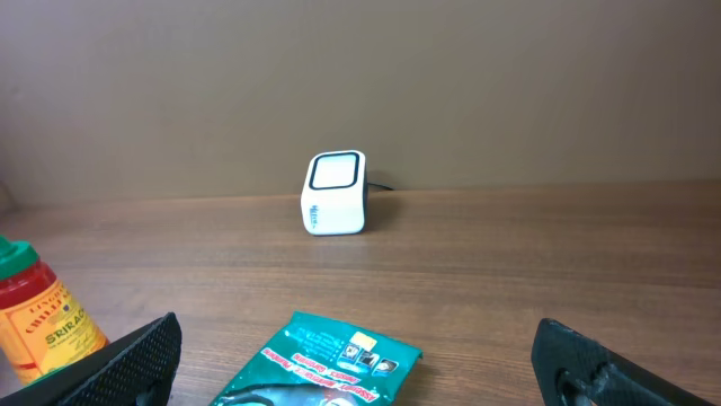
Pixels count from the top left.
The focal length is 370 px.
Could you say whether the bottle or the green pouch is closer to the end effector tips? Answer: green pouch
